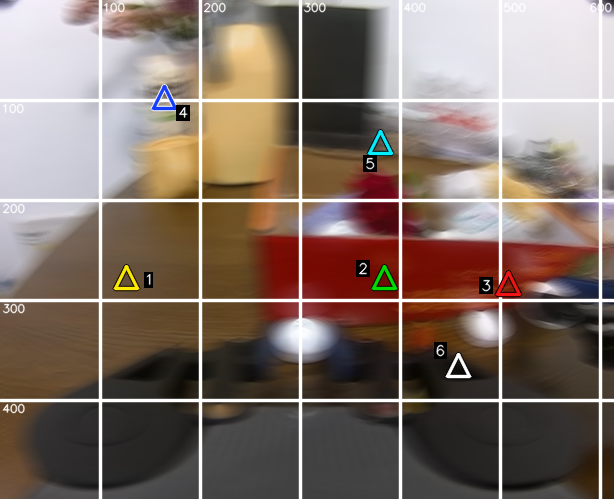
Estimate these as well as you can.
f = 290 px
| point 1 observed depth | 21.9 cm |
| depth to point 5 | 50.9 cm |
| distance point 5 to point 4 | 40.8 cm |
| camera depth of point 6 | 8.0 cm |
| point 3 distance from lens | 16.7 cm |
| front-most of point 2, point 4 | point 2 |
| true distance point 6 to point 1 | 25.2 cm |
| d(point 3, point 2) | 10.2 cm |
